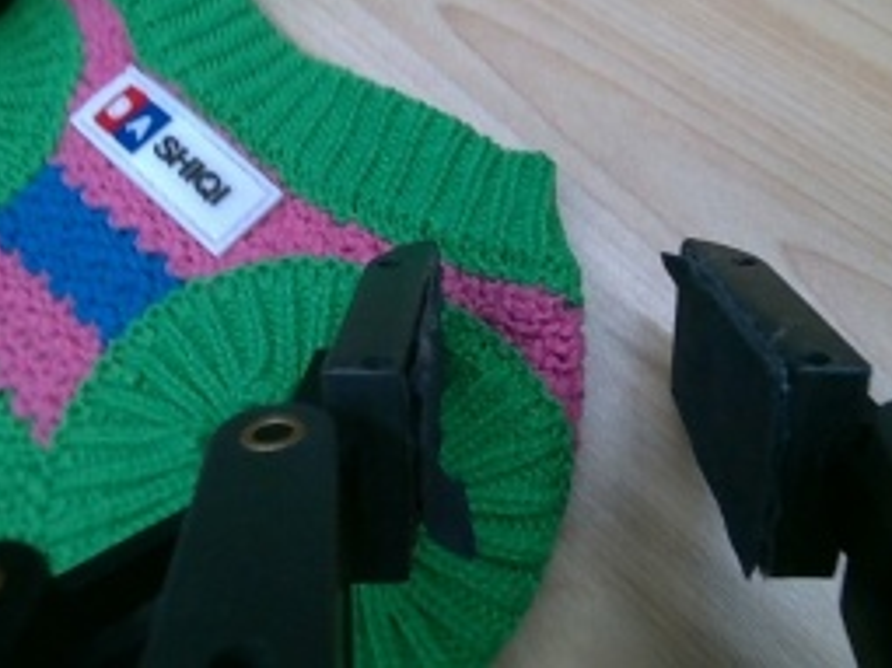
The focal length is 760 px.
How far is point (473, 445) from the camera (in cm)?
8.7
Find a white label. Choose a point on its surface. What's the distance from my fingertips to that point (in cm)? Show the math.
Where the fingertips would meet: at (555, 292), depth ≈ 11.2 cm
White label: at (166, 148), depth ≈ 12.3 cm
Forward = object depth - fingertip depth = 12.3 - 11.2 = 1.1 cm
Right of the fingertips ≈ -6.2 cm
Down from the fingertips ≈ -2.3 cm
Straight-line distance = √(forward² + right² + down²) = √(1.1² + (-6.2)² + (-2.3)²) = 6.7 cm
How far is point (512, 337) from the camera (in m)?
0.094
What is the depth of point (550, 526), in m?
0.095
